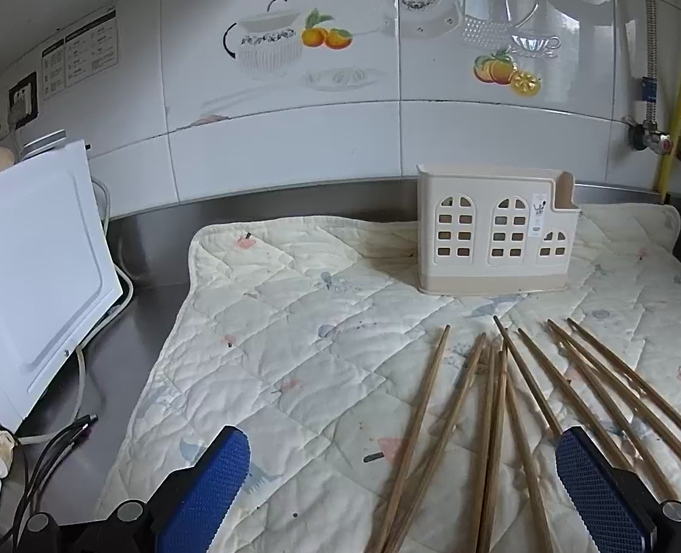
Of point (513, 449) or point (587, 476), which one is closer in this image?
point (587, 476)

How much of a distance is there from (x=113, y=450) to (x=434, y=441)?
0.281 m

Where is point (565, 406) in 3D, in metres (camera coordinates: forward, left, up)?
(0.253, -0.179, -0.102)

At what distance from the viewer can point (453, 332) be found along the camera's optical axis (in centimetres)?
36.3

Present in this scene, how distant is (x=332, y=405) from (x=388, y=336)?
4.08 inches

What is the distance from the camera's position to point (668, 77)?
0.387 meters

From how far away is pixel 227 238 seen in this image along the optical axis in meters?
0.518

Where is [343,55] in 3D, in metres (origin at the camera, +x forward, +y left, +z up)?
(0.444, 0.007, 0.292)

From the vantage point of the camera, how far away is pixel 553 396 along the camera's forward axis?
0.265 m

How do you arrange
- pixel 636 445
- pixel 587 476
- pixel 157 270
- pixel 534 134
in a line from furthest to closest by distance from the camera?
pixel 157 270 → pixel 534 134 → pixel 636 445 → pixel 587 476

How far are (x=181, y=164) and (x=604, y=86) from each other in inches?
25.10

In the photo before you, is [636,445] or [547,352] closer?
[636,445]

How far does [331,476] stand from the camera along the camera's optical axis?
0.229 metres

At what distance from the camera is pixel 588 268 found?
464mm

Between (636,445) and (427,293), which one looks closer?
(636,445)

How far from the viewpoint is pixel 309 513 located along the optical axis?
0.668 ft

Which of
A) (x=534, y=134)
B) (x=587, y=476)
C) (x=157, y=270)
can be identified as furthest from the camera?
(x=157, y=270)

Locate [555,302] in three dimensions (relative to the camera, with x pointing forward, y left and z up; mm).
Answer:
(394, -250, -26)

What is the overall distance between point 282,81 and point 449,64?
0.220 metres

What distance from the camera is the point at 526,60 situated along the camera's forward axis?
0.425 meters

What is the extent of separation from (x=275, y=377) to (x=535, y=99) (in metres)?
0.491

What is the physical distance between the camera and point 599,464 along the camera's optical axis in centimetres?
7.1

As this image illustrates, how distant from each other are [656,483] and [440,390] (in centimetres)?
19.1
